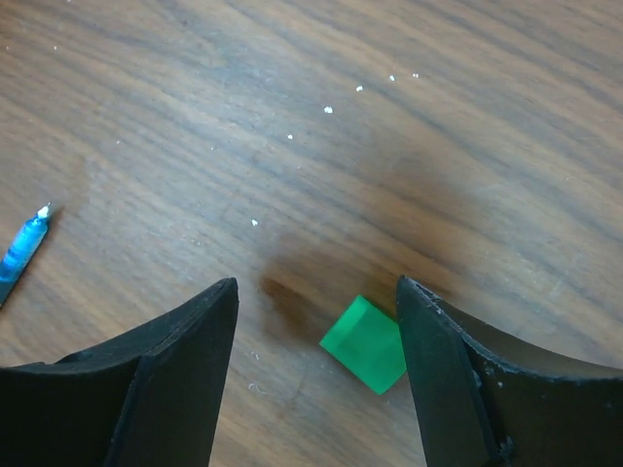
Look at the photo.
The surface at x=361, y=267 and the surface at x=452, y=450: which of them is farther from the lens?
the surface at x=361, y=267
How far apart, point to point, are the green pen cap @ x=365, y=342 and the surface at x=189, y=107?
about 0.121 m
What distance is the surface at x=479, y=226 from the camera at?
about 0.142 m
I'm wondering how far the surface at x=278, y=395 is from the surface at x=452, y=450.
about 0.096 m
Depth to the green pen cap @ x=365, y=342, please.
about 0.153 m
